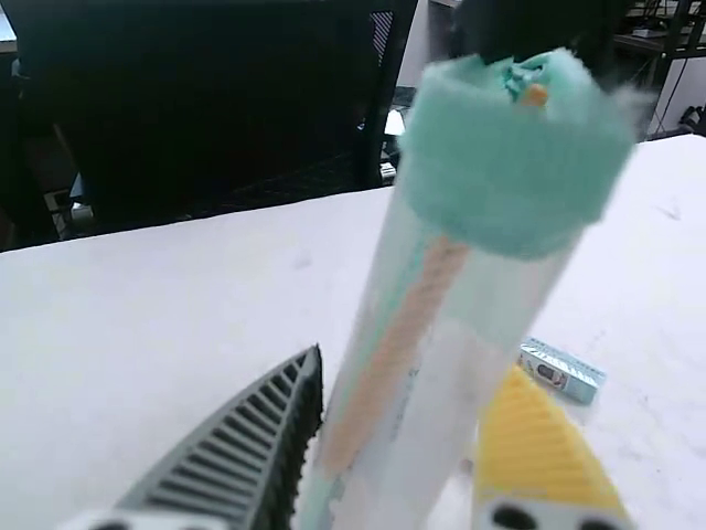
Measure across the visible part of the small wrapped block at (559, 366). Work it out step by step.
Actual span ≈ 2.3 cm
Opposite edges: (549, 386), (567, 353)
Span in the image = √((567 - 549)² + (386 - 353)²) = 38 px
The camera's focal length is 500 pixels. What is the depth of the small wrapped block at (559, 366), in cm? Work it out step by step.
Distance = focal length × actual span / span in the image = 500 × 2.3 / 38 = 30.3 cm
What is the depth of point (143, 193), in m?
0.688
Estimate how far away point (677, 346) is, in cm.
33.6
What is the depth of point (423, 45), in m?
2.142
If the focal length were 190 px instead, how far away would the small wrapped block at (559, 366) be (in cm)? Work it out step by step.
Distance = focal length × actual span / span in the image = 190 × 2.3 / 38 = 11.5 cm
